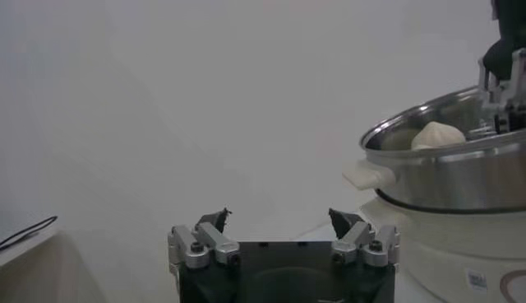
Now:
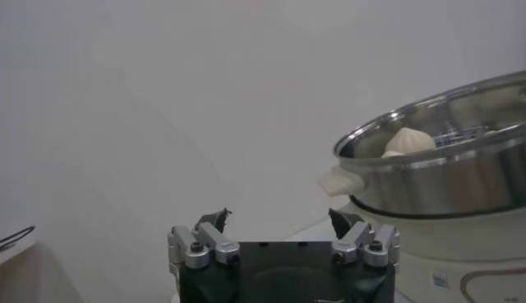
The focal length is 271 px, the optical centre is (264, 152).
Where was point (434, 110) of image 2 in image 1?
[465, 104]
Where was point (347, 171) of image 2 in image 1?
[375, 164]
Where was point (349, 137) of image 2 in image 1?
[375, 130]
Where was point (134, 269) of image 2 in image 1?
[151, 261]
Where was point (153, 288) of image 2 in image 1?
[169, 281]
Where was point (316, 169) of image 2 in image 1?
[335, 164]
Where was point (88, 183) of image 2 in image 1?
[108, 175]
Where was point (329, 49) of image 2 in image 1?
[350, 42]
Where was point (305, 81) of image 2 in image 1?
[325, 75]
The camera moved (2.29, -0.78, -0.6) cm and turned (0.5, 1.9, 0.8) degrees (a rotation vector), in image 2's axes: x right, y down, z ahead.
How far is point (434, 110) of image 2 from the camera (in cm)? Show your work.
In image 1: (465, 104)
Lens distortion: small
Without the rotation = (465, 104) rotated by (-0.5, -1.9, -0.8) degrees = (450, 105)
Parallax in x = 450 - 434 = 16 px
Pixels from centre = 450 - 264 = 186 px
Depth = (focal length * move right - pixels from centre * move ahead) / parallax = (271 * 2.29 - 186 * (-0.6)) / 16 = (620.59 - (-111.6)) / 16 = 732.19 / 16 = 45.8 cm
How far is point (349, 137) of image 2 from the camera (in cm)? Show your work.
In image 1: (375, 130)
Lens distortion: small
Without the rotation = (375, 130) rotated by (-0.5, -1.9, -0.8) degrees = (364, 131)
Parallax in x = 364 - 349 = 15 px
Pixels from centre = 364 - 264 = 100 px
Depth = (focal length * move right - pixels from centre * move ahead) / parallax = (271 * 2.29 - 100 * (-0.6)) / 15 = (620.59 - (-60)) / 15 = 680.59 / 15 = 45.4 cm
